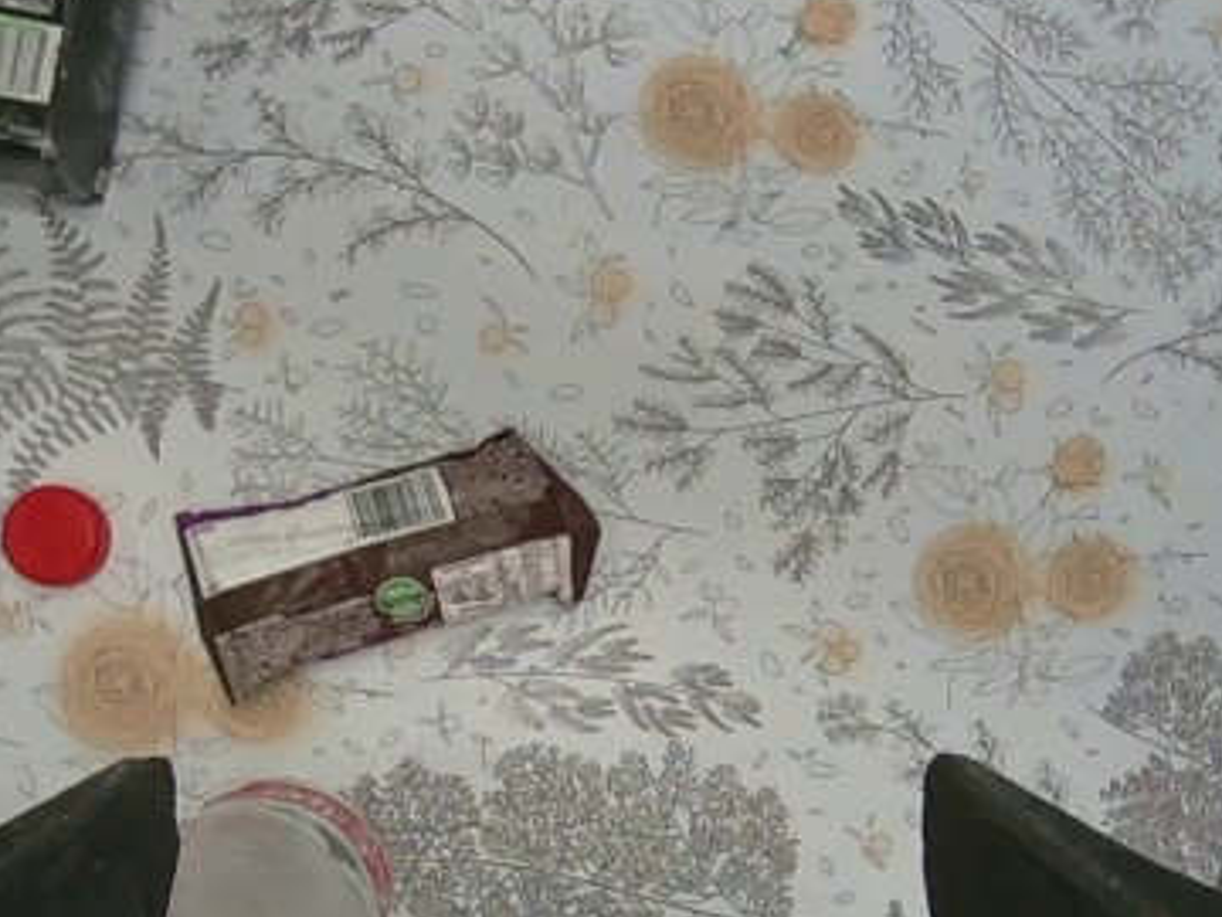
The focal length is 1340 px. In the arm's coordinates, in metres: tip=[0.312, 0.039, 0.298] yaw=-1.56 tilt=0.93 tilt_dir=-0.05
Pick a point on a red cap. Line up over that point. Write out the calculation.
Red cap: pixel (56, 534)
Where the gripper would land: (482, 723)
Error right in the picture ≈ -0.133 m
Error up in the picture ≈ 0.057 m
Picture right, in the arm's axes = (cos(yaw), sin(yaw)) = (cos(-1.56), sin(-1.56)) = (0.011, -1.000)
Picture up, in the arm's axes = (-sin(yaw), cos(yaw)) = (1.000, 0.011)
Move = error right · picture right + error up · picture up = -0.133 · (0.011, -1.000) + 0.057 · (1.000, 0.011) = (0.056, 0.134) m
New position = tip + move = (0.312, 0.039) + (0.056, 0.134) = (0.368, 0.173) m
Distance to move = √(0.056² + 0.134²) = 0.145 m
Lined up before the move (within 0.02 m)? 0.145 ≥ 0.02, so no
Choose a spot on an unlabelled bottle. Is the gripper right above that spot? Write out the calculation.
Unlabelled bottle: pixel (235, 908)
Where the gripper would land: (482, 723)
Error right in the picture ≈ -0.049 m
Error up in the picture ≈ -0.028 m
Picture right, in the arm's axes = (cos(yaw), sin(yaw)) = (cos(-1.56), sin(-1.56)) = (0.011, -1.000)
Picture up, in the arm's axes = (-sin(yaw), cos(yaw)) = (1.000, 0.011)
Move = error right · picture right + error up · picture up = -0.049 · (0.011, -1.000) + (-0.028) · (1.000, 0.011) = (-0.029, 0.049) m
New position = tip + move = (0.312, 0.039) + (-0.029, 0.049) = (0.283, 0.088) m
Distance to move = √((-0.029)² + 0.049²) = 0.057 m
Lined up (within 0.02 m)? 0.057 ≥ 0.02, so no
